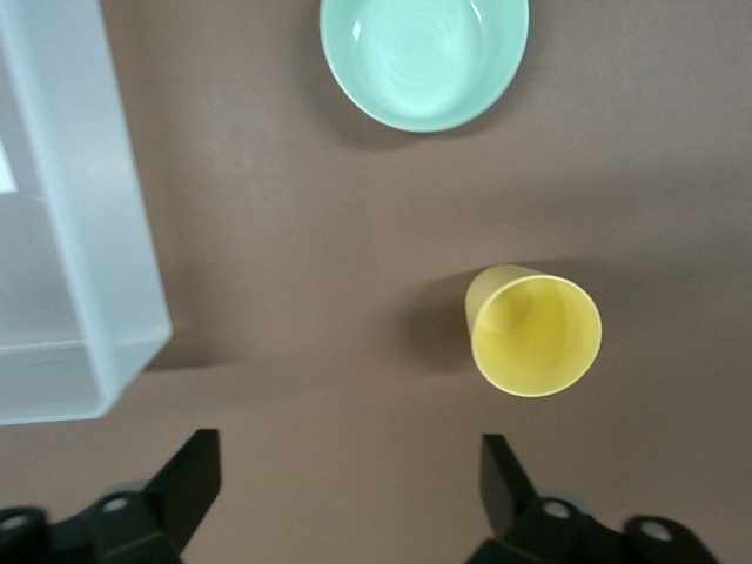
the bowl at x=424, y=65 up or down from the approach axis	up
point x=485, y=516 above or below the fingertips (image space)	below
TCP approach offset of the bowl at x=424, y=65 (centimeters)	15.6
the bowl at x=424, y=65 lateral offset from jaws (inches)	1.6 right
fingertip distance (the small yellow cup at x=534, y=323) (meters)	0.208
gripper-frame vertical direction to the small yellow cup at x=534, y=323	up
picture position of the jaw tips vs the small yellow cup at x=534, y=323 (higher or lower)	lower
